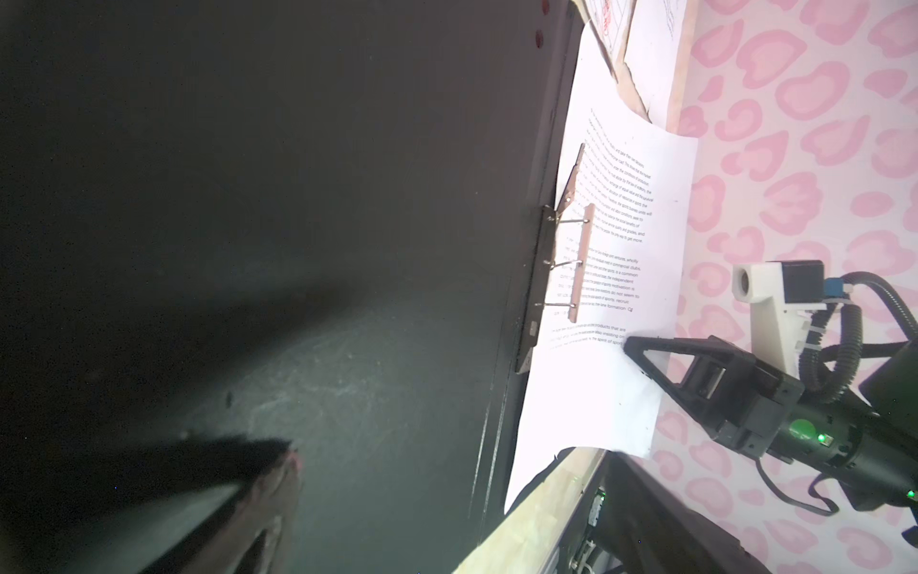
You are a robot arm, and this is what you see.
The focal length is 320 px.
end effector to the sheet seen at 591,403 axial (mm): 157
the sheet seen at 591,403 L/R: right
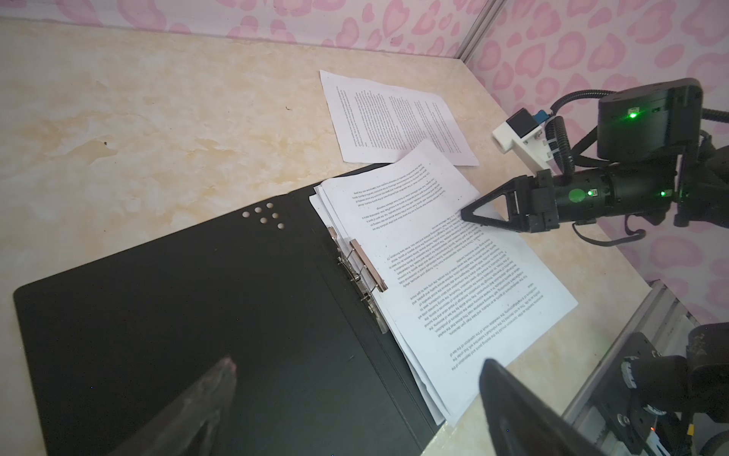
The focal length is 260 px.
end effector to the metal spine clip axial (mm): 187
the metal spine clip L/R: right
